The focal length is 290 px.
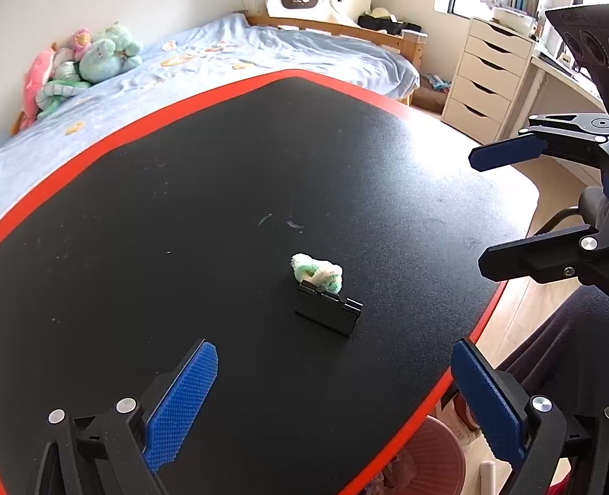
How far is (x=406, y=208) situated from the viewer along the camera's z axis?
25.2 centimetres

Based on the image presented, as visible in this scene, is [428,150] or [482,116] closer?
[428,150]

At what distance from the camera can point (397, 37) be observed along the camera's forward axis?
2.505ft

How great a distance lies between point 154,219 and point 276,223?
0.383ft

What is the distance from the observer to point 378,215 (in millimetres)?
246

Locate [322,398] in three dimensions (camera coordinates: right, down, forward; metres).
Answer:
(0.009, 0.087, 0.153)

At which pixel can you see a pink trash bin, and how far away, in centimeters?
(405, 482), 40.6 centimeters

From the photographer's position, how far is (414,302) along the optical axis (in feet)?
0.631

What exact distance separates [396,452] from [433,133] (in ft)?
1.232

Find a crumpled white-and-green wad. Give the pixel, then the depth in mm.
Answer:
(317,270), 186 mm

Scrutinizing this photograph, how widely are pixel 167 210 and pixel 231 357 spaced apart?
0.156 m

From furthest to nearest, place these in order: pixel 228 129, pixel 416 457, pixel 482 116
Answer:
pixel 482 116
pixel 416 457
pixel 228 129

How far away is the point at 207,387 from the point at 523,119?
1.665 metres

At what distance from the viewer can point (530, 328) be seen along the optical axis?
2.120ft

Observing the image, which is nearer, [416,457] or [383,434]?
[383,434]

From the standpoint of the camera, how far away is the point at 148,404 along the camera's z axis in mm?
70

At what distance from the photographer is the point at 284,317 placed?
0.186 m

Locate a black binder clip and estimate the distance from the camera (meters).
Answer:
(329, 313), 0.173 meters

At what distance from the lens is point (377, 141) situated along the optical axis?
1.066ft

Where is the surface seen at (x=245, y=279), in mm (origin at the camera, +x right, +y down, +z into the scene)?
(-42, 22, 205)
